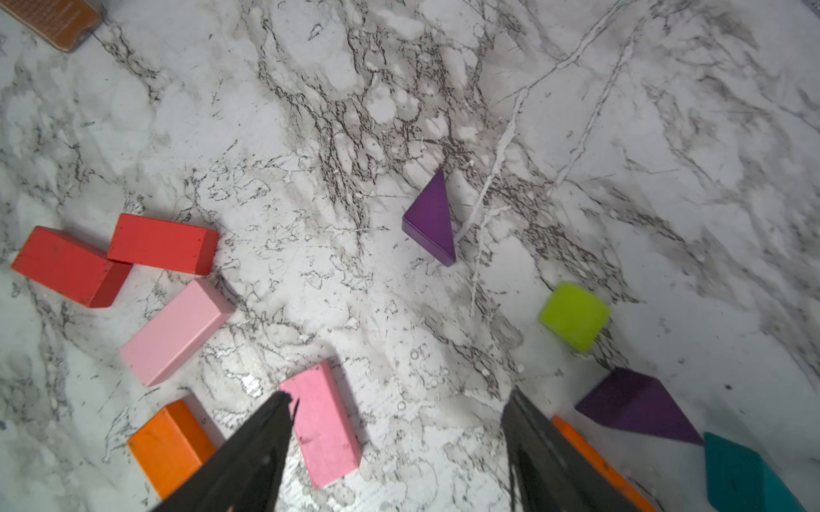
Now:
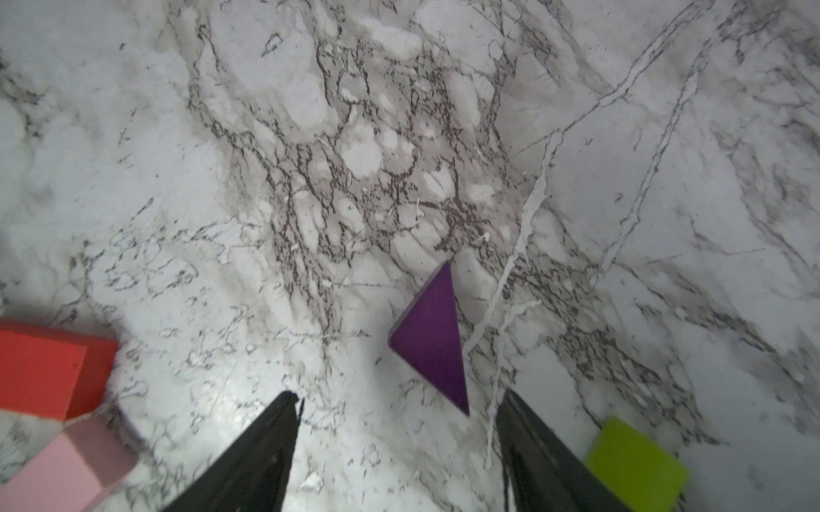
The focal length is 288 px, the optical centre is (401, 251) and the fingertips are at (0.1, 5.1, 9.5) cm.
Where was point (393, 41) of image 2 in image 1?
[402, 26]
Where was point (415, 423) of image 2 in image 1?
[421, 287]
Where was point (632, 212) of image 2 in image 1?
[579, 144]
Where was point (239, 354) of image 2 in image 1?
[300, 241]
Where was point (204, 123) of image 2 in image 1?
[270, 88]
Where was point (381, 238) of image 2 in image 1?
[396, 164]
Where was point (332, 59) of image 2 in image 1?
[359, 41]
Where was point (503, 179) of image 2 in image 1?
[484, 122]
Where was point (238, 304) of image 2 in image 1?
[298, 209]
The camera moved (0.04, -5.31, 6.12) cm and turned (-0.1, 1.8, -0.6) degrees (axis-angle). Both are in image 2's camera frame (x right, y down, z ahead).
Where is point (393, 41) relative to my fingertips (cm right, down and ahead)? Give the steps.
Match in image 1: (402, 26)
Lens distortion: small, but non-square pixels can throw off triangulation
Estimated depth ≈ 16.6 cm
Right of the camera ≈ -0.5 cm
Down from the camera ≈ -11.3 cm
Offset = (right, down, depth) − fingertips = (-0.5, -11.3, 16.6) − (0.1, 5.1, 9.5) = (-0.6, -16.4, 7.1) cm
Would closing now pinch that exact spot? no
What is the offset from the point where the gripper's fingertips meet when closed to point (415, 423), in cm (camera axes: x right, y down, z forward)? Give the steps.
Match in image 1: (421, 287)
Lens distortion: small
With the camera's turn undone = (421, 287) rotated by (0.1, -1.8, 0.6) degrees = (412, 287)
Parallax in y = 287 − 423 = -136 px
Pixels from centre = 287 − 251 = 36 px
Depth = (focal length × move down − pixels from centre × move ahead) / parallax = (288 × (-5.31) − 36 × 6.12) / (-136) = (-1529.28 − 220.32) / (-136) = -1749.6 / (-136) = 12.9 cm
Right of the camera ≈ 0.6 cm
Down from the camera ≈ 7.2 cm
Offset = (right, down, depth) − fingertips = (0.6, 7.2, 12.9) − (0.1, 5.1, 9.5) = (0.5, 2.1, 3.4) cm
Would closing now pinch that exact spot? no
